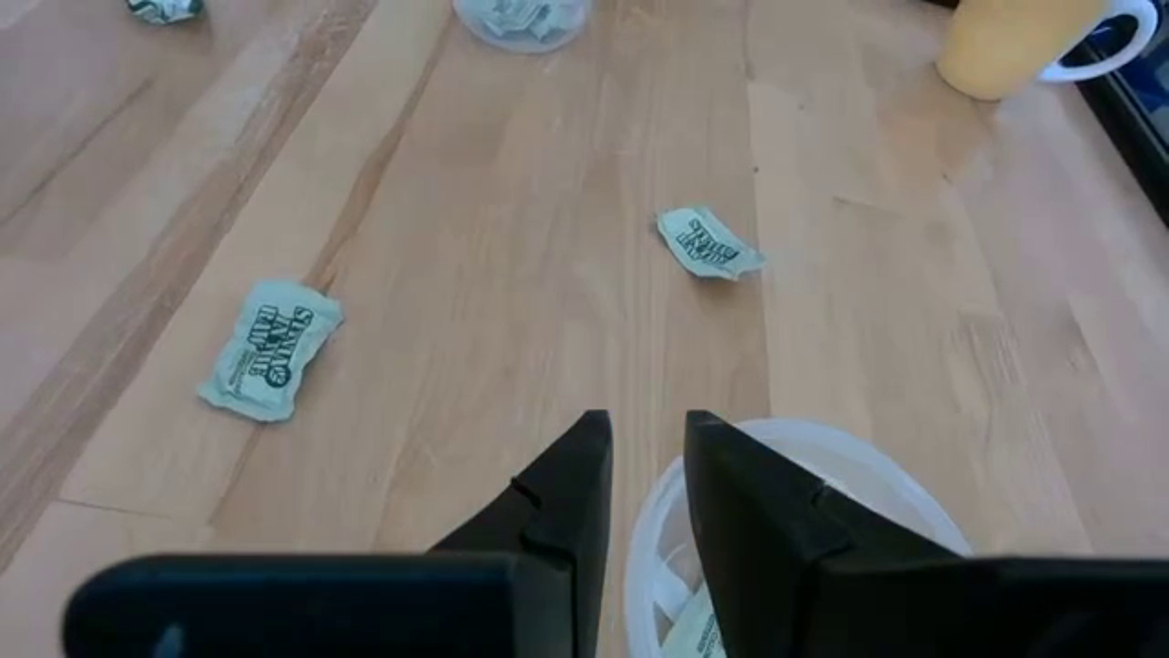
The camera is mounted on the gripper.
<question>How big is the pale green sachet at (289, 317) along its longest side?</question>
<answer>0.051m</answer>
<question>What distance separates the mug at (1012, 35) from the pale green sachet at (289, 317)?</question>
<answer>0.475m</answer>
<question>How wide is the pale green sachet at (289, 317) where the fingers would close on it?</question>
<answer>0.028m</answer>
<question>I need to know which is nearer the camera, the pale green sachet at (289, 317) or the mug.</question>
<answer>the pale green sachet</answer>
